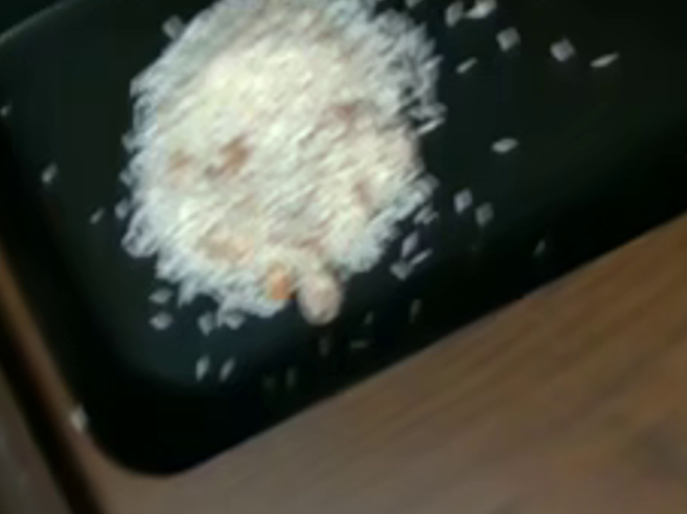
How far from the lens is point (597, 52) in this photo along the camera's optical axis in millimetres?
353

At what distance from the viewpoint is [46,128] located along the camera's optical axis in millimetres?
365

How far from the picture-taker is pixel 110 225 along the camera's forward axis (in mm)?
361

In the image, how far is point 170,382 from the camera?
0.36 metres

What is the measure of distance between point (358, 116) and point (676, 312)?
0.13 meters

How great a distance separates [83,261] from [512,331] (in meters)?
0.16

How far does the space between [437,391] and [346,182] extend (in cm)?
8.1

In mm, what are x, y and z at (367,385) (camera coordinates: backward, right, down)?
(-352, 9, 46)

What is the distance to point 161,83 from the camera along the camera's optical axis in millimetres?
362

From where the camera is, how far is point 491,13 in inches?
14.04

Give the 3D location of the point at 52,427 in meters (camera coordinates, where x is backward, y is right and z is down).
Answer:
(-0.360, -0.106, 0.063)

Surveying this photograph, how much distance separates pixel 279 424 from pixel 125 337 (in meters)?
0.07

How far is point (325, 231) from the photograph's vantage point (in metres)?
0.35

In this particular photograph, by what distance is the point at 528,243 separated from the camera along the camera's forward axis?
13.76 inches

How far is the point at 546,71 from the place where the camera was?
1.161 ft

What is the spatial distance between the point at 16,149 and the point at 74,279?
0.176ft

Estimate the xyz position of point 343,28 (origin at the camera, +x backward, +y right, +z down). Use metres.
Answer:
(-0.359, 0.000, -0.083)

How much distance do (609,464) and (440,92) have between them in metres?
0.14
